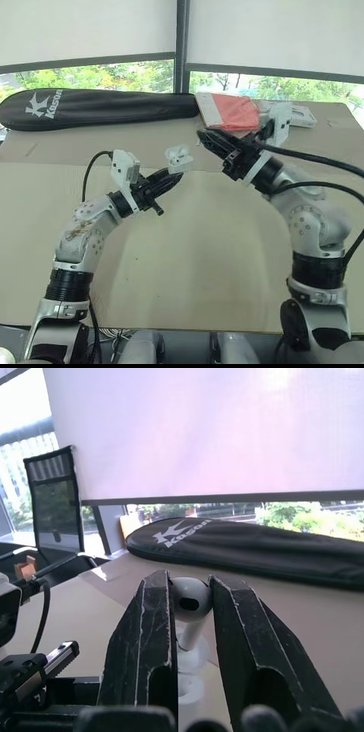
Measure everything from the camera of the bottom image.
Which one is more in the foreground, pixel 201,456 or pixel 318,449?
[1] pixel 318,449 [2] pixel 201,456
1
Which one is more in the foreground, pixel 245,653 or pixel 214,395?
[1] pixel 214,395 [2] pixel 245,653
2
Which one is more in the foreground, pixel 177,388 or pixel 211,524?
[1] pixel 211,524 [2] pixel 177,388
1
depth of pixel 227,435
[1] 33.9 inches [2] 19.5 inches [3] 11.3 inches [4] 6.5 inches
1
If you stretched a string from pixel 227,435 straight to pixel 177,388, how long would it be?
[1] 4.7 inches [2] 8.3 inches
2
